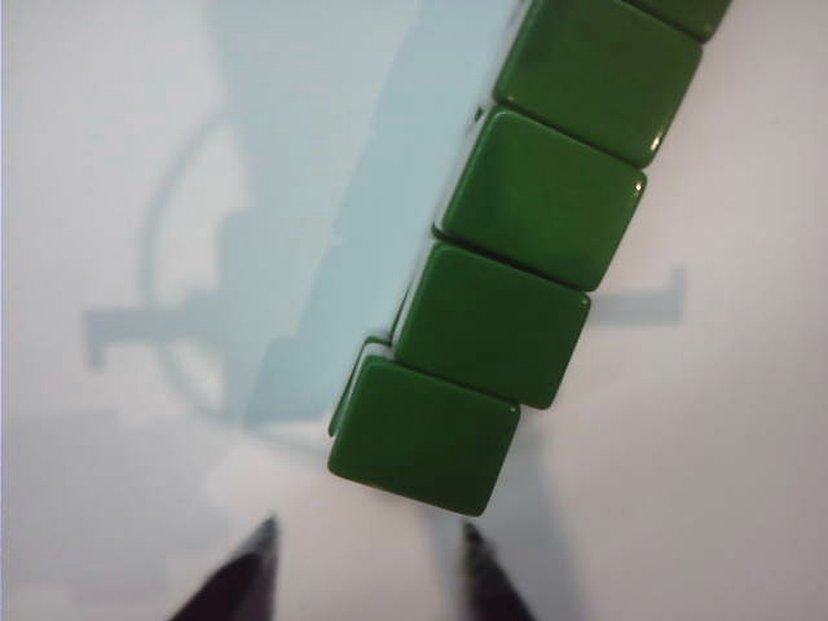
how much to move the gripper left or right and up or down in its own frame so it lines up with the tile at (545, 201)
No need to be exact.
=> right: 4 centimeters, up: 3 centimeters
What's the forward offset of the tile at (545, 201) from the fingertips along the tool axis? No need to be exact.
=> 8 centimeters
